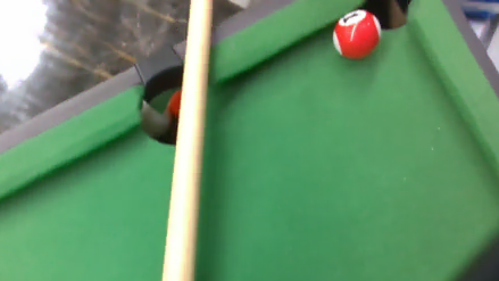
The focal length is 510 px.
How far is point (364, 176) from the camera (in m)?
0.292
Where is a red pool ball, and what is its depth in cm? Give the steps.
Location: (357, 32)
Edge pixels: (333, 34), (380, 34)
Span in pixels = 380 - 333 = 47 px
Actual span ≈ 2.5 cm
Depth = focal length · actual span / span in pixels = 510 · 2.5 / 47 = 27.1 cm
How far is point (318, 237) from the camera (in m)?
0.286
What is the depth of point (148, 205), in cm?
28.0
